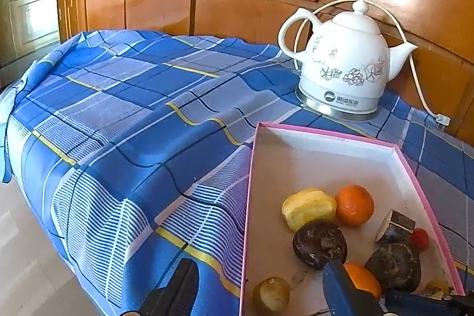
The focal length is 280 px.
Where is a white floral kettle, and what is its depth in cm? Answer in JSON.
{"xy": [348, 60], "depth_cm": 37.1}
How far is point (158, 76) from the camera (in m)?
0.485
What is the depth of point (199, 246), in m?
0.226
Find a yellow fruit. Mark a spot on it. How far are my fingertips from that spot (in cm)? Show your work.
Where the fingertips would meet: pixel (259, 264), depth ≈ 13.1 cm
Yellow fruit: pixel (307, 205), depth ≈ 24.2 cm
Forward = object depth - fingertip depth = 24.2 - 13.1 = 11.1 cm
Right of the fingertips ≈ 4.3 cm
Down from the fingertips ≈ -2.3 cm
Total distance = √(forward² + right² + down²) = √(11.1² + 4.3² + (-2.3)²) = 12.1 cm
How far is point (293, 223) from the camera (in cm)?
24.2
